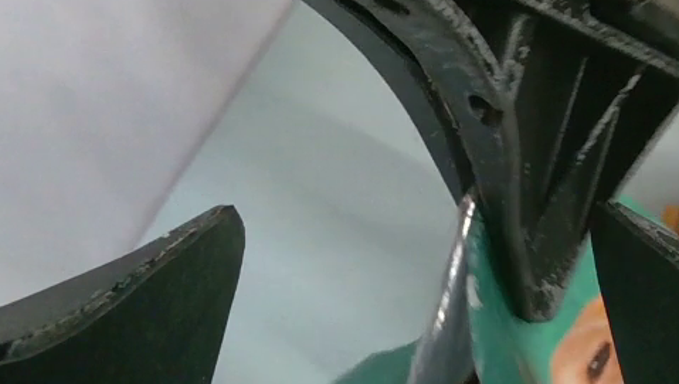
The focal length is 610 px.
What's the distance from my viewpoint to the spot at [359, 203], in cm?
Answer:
61.8 centimetres
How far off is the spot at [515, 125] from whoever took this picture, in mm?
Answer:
134 millimetres
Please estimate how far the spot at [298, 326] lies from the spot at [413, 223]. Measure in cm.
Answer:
15.0 centimetres
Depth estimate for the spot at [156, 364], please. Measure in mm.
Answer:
109 millimetres
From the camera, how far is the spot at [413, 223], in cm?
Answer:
58.2 centimetres
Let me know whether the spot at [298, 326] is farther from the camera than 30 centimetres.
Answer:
Yes
